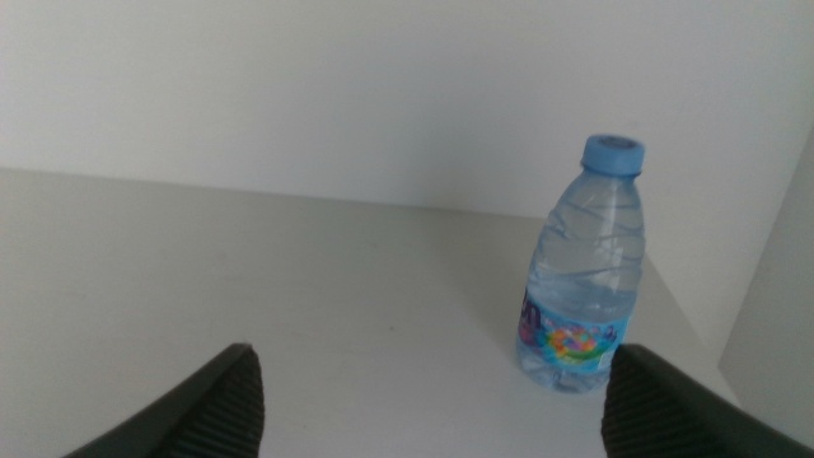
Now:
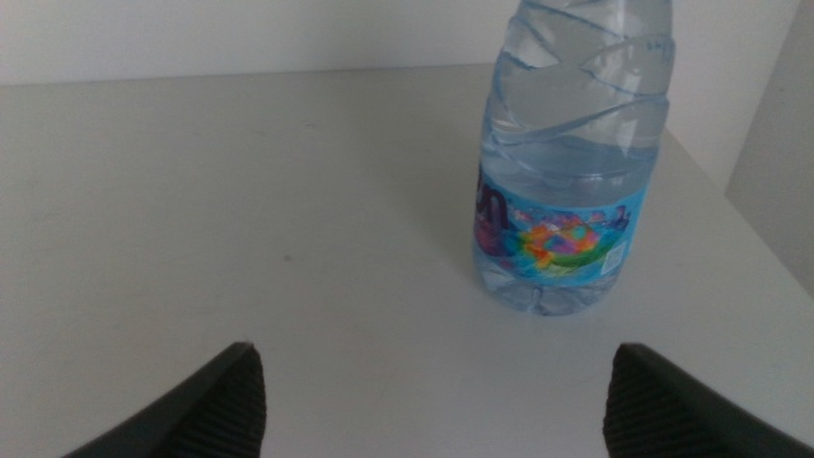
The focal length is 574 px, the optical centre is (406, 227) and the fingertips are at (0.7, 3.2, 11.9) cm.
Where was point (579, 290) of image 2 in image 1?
[584, 379]
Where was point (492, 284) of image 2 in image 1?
[527, 366]
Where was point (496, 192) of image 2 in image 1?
[535, 306]
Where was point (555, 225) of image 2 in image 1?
[569, 331]
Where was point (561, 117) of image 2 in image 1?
[577, 268]
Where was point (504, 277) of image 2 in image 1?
[536, 363]
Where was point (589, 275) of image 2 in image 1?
[590, 367]
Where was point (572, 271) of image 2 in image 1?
[579, 362]
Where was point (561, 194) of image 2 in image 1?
[574, 312]
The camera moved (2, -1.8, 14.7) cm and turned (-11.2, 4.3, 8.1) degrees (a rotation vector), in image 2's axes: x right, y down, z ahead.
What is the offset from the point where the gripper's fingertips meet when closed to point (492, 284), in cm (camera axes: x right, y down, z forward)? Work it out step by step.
In image 1: (527, 366)
Lens distortion: small
Corrected for the turn = (527, 366) rotated by (11.2, -4.3, -8.1) degrees = (490, 236)
Parallax in y = 236 − 284 = -48 px
Pixels from centre = 236 − 227 = 9 px
Depth = (focal length × move down − pixels from centre × move ahead) ÷ parallax = (574 × (-1.8) − 9 × 14.7) ÷ (-48) = (-1033.2 − 132.3) ÷ (-48) = -1165.5 ÷ (-48) = 24.3 cm
Right of the camera = (x − centre x) × depth ÷ focal length = (492 − 406) × 24.3 ÷ 574 = 3.6 cm
Down from the camera = (y − centre y) × depth ÷ focal length = (284 − 227) × 24.3 ÷ 574 = 2.4 cm
From the fingertips = (right, down, depth) − fingertips = (3.6, 2.4, 24.3) − (0.7, 3.2, 11.9) = (2.9, -0.8, 12.4) cm
Would the fingertips close on that exact spot? no
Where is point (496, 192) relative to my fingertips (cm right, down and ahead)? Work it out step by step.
In image 1: (535, 306)
Lens distortion: small
Corrected for the turn = (535, 306) rotated by (11.2, -4.3, -8.1) degrees = (492, 178)
Parallax in y = 178 − 192 = -14 px
Pixels from centre = 178 − 227 = -49 px
Depth = (focal length × move down − pixels from centre × move ahead) ÷ parallax = (574 × (-1.8) − (-49) × 14.7) ÷ (-14) = (-1033.2 − (-720.3)) ÷ (-14) = -312.9 ÷ (-14) = 22.3 cm
Right of the camera = (x − centre x) × depth ÷ focal length = (496 − 406) × 22.3 ÷ 574 = 3.5 cm
Down from the camera = (y − centre y) × depth ÷ focal length = (192 − 227) × 22.3 ÷ 574 = -1.4 cm
From the fingertips = (right, down, depth) − fingertips = (3.5, -1.4, 22.3) − (0.7, 3.2, 11.9) = (2.8, -4.6, 10.4) cm
Would the fingertips close on that exact spot? no
